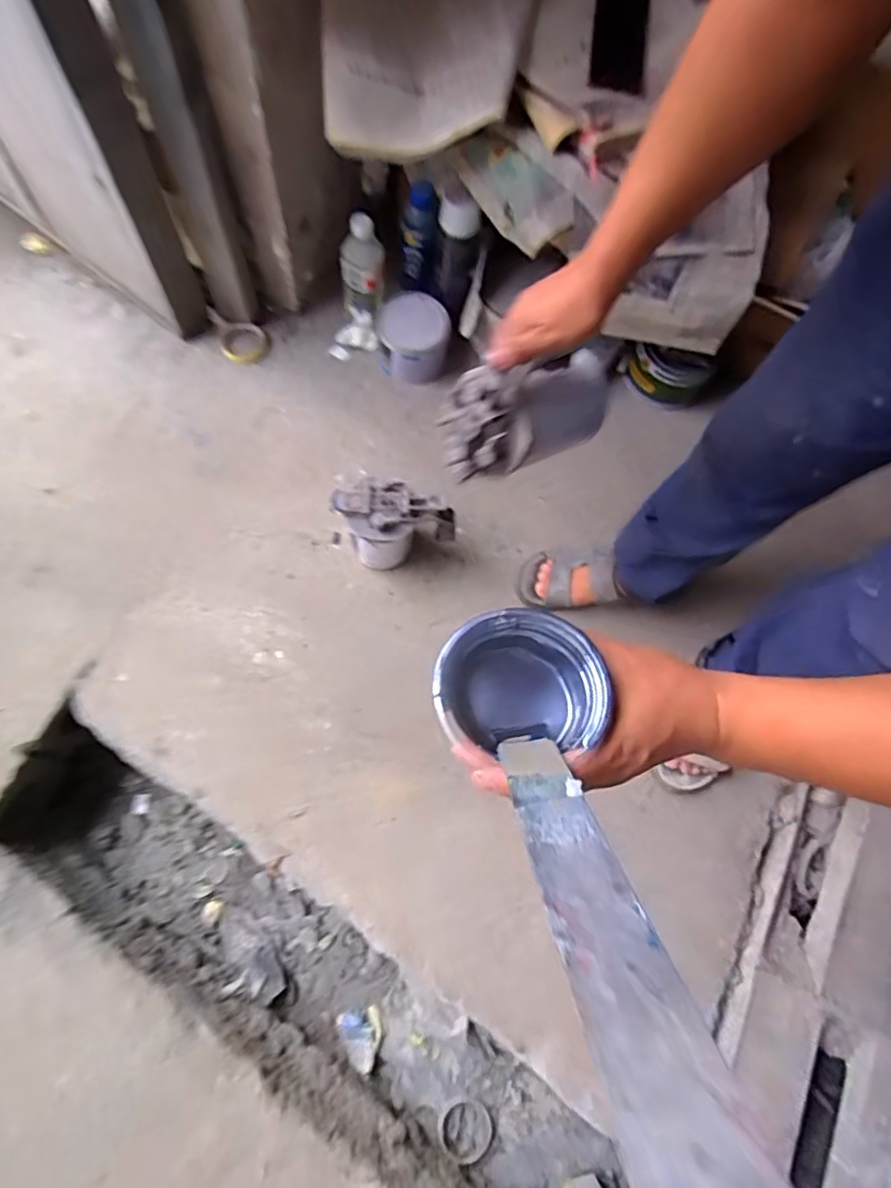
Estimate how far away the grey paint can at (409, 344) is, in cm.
113.5
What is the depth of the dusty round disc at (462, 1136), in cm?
96.1
